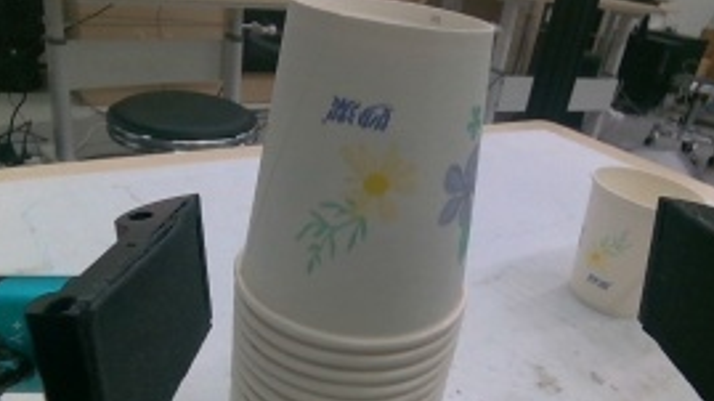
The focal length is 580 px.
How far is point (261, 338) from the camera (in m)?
0.161
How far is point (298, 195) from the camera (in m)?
0.143
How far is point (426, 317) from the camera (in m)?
0.156
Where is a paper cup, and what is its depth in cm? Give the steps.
Location: (357, 242)
Edge pixels: (263, 150), (472, 185)
Apparent span = √((472 − 263)² + (185 − 150)²) = 212 px
Physical span ≈ 5.5 cm
Depth = focal length × physical span / apparent span = 580 × 5.5 / 212 = 15.0 cm
